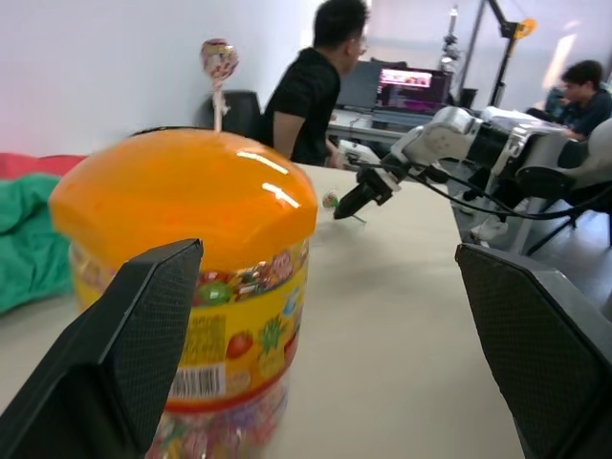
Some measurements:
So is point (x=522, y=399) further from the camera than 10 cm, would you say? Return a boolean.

False

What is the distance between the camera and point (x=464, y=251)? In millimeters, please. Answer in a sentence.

In this image, the depth of point (x=464, y=251) is roughly 100 mm.

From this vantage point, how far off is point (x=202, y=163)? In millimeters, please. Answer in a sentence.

From the viewpoint of this photo, point (x=202, y=163) is 174 mm away.

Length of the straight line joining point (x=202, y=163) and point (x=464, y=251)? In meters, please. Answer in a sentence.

The segment joining point (x=202, y=163) and point (x=464, y=251) has a length of 0.122 m.

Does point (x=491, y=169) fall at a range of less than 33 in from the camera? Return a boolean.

True

